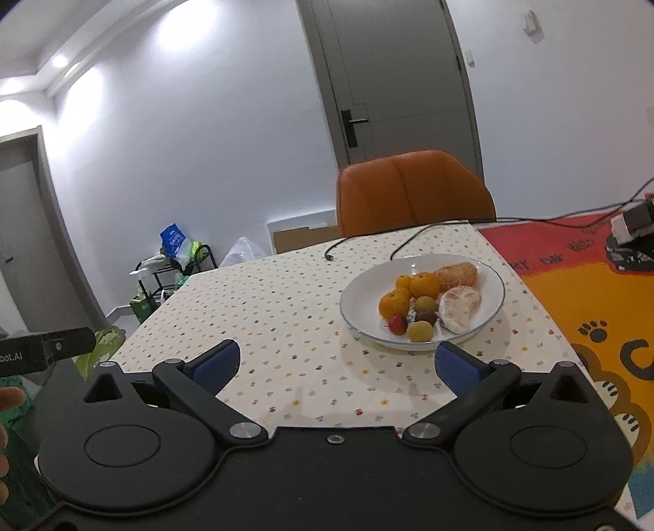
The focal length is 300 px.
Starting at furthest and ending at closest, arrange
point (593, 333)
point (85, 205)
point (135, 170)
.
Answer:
point (85, 205), point (135, 170), point (593, 333)

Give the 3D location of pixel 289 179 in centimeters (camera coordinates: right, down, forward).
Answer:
(-28.9, -56.1, 183.6)

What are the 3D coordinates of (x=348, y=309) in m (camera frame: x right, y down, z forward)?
(0.015, 0.050, 0.380)

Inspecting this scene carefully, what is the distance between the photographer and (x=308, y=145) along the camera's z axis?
174.0cm

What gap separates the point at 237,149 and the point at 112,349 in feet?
5.970

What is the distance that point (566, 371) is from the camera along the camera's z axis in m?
0.070

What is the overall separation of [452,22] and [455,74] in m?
0.370

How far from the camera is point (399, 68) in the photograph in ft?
4.889

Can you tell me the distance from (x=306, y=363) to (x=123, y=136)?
239.4cm

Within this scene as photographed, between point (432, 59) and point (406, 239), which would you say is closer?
point (406, 239)

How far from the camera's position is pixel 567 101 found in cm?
69.0

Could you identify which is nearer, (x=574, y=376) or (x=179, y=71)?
(x=574, y=376)

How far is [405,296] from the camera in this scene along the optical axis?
1.231ft

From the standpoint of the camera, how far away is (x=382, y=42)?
1426mm

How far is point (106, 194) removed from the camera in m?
1.944

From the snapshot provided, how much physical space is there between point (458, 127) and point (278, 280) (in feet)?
5.232

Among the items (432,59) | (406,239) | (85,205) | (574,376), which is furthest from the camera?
(85,205)

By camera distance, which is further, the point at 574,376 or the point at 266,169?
the point at 266,169

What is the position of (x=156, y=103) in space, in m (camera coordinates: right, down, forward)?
(-1.263, -1.170, 1.645)

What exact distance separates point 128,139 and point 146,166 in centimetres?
29.6

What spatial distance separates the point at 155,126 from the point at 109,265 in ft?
4.453

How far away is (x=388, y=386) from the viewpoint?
0.290 meters

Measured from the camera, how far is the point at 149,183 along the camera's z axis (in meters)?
1.891
